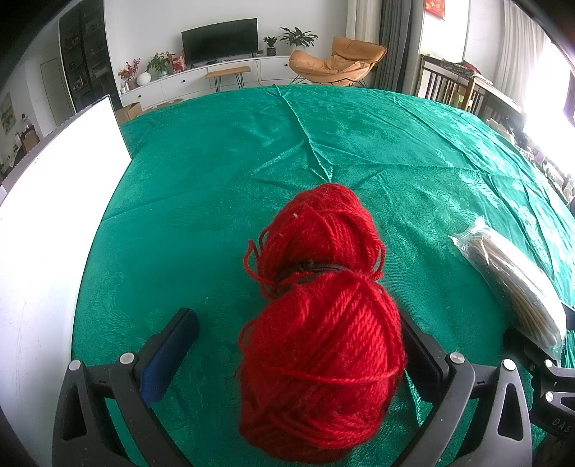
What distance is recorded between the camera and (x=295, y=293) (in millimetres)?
73

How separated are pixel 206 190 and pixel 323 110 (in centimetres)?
22.8

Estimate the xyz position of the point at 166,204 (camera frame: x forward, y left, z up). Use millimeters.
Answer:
(164, 104, 35)

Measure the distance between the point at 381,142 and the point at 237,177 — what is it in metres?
0.173

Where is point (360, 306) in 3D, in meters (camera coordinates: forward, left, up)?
(0.068, -0.023, -0.020)

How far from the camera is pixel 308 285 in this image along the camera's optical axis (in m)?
0.075

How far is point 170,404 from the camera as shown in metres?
0.079

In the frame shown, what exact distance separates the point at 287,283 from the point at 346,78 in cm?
178.7

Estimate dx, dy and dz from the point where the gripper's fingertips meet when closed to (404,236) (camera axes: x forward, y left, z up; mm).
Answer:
(12, -82, 41)

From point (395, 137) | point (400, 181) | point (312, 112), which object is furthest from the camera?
point (312, 112)

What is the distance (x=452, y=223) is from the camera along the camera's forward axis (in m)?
0.150

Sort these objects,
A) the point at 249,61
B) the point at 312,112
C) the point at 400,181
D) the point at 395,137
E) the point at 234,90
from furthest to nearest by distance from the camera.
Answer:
the point at 249,61
the point at 234,90
the point at 312,112
the point at 395,137
the point at 400,181

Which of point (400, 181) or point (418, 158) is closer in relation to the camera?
point (400, 181)

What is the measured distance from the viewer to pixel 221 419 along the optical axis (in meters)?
0.078

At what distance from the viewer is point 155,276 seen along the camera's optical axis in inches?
4.89

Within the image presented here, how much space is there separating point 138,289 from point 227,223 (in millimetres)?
77

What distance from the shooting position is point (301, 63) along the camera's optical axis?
1.337m

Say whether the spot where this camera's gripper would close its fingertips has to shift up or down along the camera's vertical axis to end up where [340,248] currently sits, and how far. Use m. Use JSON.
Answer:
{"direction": "up", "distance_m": 0.034}

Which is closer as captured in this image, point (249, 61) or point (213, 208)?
point (213, 208)

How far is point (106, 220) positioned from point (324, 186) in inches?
7.80

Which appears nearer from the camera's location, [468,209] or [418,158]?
[468,209]

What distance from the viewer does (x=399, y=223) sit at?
150 mm

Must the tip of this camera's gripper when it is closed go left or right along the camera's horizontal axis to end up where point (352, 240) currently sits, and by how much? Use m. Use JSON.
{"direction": "right", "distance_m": 0.025}

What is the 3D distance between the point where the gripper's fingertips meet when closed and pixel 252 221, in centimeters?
6.1

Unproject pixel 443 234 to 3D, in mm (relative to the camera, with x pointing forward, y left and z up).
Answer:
(144, -121, 10)

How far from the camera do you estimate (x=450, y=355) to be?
62 millimetres

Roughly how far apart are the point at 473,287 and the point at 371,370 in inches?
4.77
